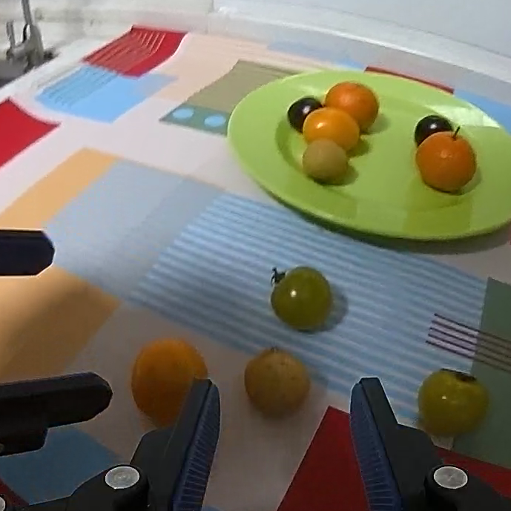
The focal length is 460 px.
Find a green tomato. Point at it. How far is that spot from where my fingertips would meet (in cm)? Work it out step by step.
Where the fingertips would meet: pixel (288, 394), depth ≈ 12.9 cm
Green tomato: pixel (300, 298), depth ≈ 19.9 cm
Forward = object depth - fingertip depth = 19.9 - 12.9 = 7.0 cm
Right of the fingertips ≈ 0.6 cm
Down from the fingertips ≈ -2.3 cm
Distance = √(forward² + right² + down²) = √(7.0² + 0.6² + (-2.3)²) = 7.4 cm
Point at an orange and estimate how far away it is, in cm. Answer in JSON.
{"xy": [165, 372], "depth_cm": 16.3}
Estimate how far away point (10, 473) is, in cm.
15.0
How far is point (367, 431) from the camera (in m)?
0.099
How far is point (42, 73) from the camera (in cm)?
43.2
